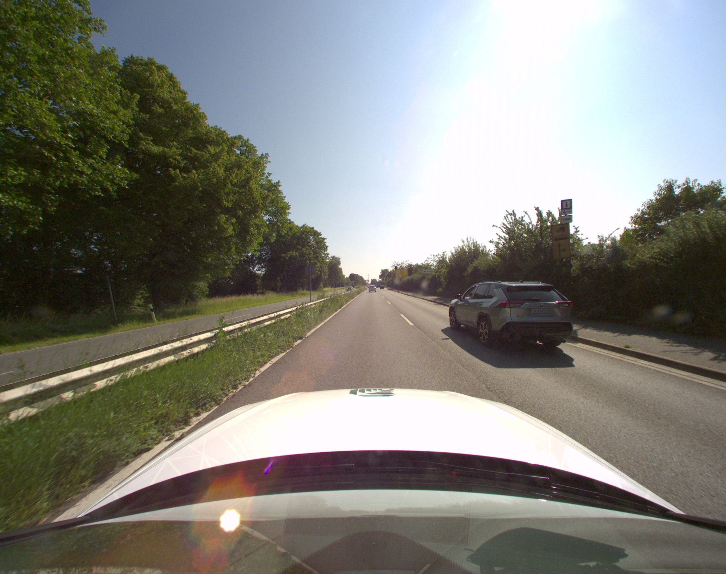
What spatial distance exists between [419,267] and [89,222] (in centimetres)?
5896

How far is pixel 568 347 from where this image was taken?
18.3 ft

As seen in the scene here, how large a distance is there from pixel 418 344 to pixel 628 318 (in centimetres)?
719

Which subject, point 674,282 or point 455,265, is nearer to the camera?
point 674,282

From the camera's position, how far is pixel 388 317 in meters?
13.2

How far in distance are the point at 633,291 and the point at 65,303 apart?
3652cm

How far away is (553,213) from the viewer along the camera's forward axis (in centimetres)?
1434

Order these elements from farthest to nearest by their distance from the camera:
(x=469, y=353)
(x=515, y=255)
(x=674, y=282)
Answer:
(x=515, y=255), (x=674, y=282), (x=469, y=353)

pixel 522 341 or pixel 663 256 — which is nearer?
pixel 522 341

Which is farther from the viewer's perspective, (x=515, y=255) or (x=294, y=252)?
(x=294, y=252)

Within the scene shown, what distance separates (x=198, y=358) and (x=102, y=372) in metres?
1.28

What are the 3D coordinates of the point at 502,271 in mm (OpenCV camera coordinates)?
(8271, -841, 16692)

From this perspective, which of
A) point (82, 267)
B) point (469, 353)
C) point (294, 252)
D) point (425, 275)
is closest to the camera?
point (469, 353)

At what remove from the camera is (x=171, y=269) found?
63.9 ft

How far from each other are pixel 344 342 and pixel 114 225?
624 inches

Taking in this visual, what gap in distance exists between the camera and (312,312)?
11.2 metres

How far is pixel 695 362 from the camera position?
4.96m

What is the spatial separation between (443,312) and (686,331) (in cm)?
957

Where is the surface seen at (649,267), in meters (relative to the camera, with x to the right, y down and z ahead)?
(8.52, -0.53, 8.22)

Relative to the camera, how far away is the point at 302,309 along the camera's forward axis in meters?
10.8

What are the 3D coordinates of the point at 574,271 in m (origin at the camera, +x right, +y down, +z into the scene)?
(8.25, -0.54, 10.88)

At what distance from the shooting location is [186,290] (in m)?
21.7

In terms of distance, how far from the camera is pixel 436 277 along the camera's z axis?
34573 millimetres
